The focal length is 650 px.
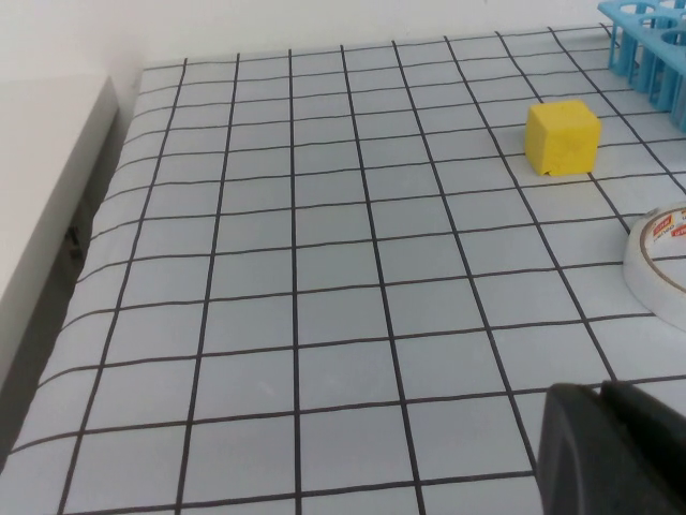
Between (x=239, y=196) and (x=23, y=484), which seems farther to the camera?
(x=239, y=196)

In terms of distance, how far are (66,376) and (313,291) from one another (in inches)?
5.57

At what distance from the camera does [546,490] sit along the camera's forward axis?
0.364 ft

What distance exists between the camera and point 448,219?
436mm

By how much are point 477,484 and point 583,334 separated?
0.111 meters

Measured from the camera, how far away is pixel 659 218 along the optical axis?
0.394 metres

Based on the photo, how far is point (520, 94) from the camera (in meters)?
0.572

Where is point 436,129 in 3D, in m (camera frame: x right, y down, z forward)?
(0.075, -0.111, 0.535)

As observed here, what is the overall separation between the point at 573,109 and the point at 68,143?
42.3cm

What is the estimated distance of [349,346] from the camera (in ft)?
1.155

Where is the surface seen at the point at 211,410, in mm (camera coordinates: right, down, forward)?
(-66, 72, 324)

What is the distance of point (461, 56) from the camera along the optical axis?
645 mm

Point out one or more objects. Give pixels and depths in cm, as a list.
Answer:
- tape (656, 261): 39.0 cm

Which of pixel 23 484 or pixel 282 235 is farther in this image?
pixel 282 235

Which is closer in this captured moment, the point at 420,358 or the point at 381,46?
the point at 420,358

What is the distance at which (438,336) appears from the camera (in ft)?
1.160

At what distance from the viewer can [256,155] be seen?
1.711 feet

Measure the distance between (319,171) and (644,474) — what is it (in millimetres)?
429
